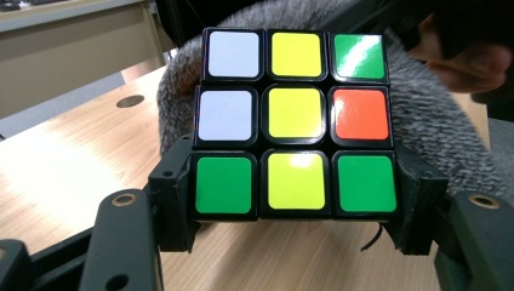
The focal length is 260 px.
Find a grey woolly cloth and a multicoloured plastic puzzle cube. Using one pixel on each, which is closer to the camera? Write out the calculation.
Grey woolly cloth: at (434, 130), depth ≈ 12.1 cm
Multicoloured plastic puzzle cube: at (293, 159), depth ≈ 8.1 cm
Compare the depths: 8.1 < 12.1
Closer to the camera: multicoloured plastic puzzle cube
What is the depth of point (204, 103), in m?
0.085
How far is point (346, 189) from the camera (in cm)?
7.8
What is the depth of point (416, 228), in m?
0.074
